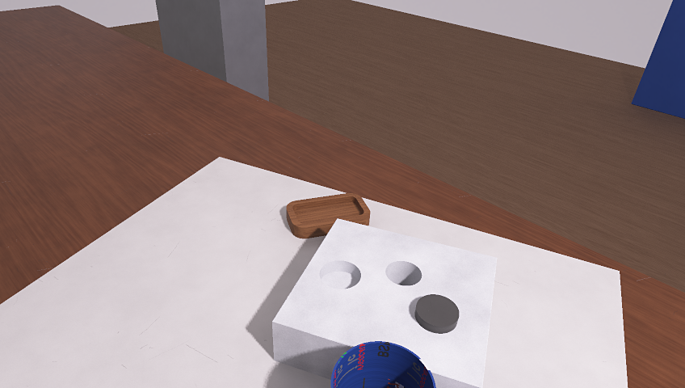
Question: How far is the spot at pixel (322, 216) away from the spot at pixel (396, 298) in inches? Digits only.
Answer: 7.1

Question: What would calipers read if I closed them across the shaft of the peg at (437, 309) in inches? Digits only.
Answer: 1.3

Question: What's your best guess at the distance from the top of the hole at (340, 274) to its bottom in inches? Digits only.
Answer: 0.5

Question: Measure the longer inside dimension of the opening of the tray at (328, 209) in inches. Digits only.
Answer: 3.0

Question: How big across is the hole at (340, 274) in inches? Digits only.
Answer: 1.4

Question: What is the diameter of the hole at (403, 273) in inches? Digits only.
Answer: 1.2

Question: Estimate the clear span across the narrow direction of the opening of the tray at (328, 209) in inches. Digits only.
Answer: 1.5

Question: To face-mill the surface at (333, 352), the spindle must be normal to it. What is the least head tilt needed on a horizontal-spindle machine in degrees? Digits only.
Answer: 0

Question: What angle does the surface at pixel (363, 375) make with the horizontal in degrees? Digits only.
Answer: 87

